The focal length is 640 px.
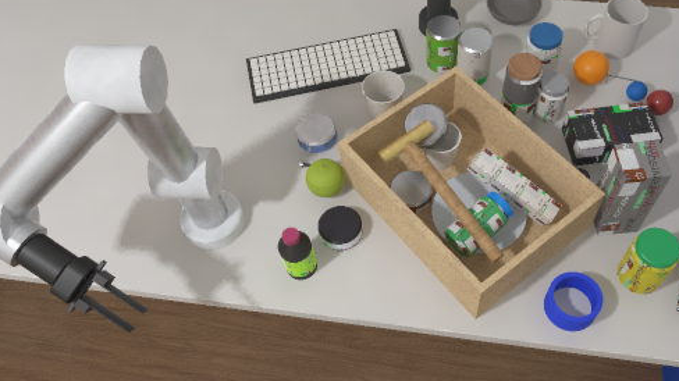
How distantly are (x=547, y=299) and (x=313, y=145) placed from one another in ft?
1.84

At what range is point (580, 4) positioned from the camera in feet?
4.97

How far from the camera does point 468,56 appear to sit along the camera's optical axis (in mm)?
1340

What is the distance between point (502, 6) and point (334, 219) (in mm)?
710

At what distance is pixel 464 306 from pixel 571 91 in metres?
0.57

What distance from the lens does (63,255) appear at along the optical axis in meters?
0.95

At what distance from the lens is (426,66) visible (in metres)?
1.46

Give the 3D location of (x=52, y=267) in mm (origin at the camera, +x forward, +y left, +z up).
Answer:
(942, 403, -110)

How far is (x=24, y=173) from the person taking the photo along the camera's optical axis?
0.91 meters

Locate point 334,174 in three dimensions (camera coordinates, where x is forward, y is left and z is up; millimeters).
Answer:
(1250, 6, 31)

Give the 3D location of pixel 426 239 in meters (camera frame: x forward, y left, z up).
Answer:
(1.105, -0.154, -0.086)

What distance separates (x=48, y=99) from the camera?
4.994 ft

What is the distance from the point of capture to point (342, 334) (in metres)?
1.77

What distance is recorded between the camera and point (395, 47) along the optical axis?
1.48 meters

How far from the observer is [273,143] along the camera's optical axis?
138.8 centimetres

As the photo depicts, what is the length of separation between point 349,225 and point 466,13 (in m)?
0.66
